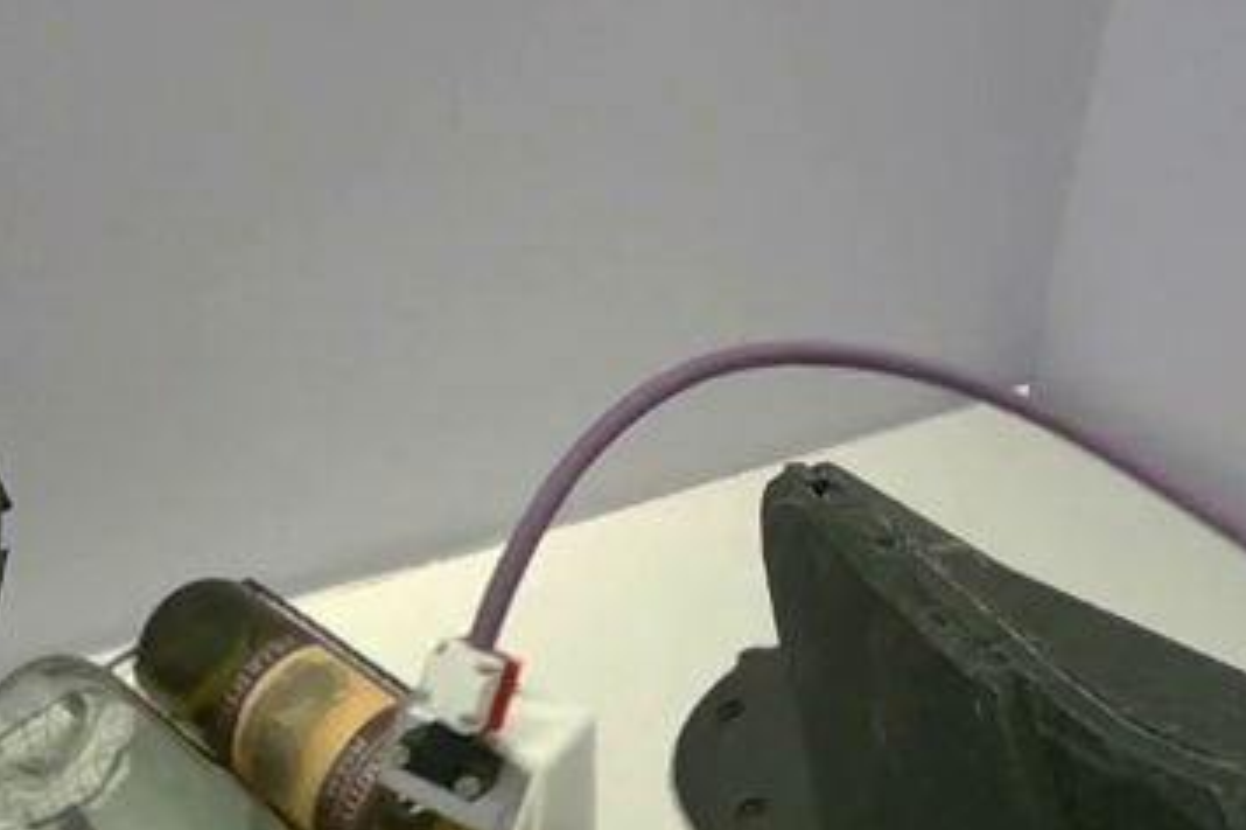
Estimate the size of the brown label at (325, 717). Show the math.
Real size ≈ 6.8 cm
Edges: (267, 800), (358, 672)
Size in the image = √((358 - 267)² + (800 - 672)²) = 157 px
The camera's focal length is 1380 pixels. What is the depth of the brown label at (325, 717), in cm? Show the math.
Distance from the camera = focal length × real size / size in the image = 1380 × 6.8 / 157 = 59.8 cm
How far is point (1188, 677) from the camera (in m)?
0.086
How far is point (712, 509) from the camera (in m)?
1.037
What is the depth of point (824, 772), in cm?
12.9
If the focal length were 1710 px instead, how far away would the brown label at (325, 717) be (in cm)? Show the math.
Distance from the camera = focal length × real size / size in the image = 1710 × 6.8 / 157 = 74.1 cm
